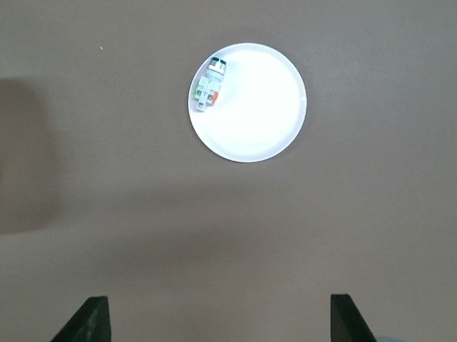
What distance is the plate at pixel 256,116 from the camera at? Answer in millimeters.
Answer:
Around 602 millimeters.
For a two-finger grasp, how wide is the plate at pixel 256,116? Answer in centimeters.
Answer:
Around 18.4 centimeters.
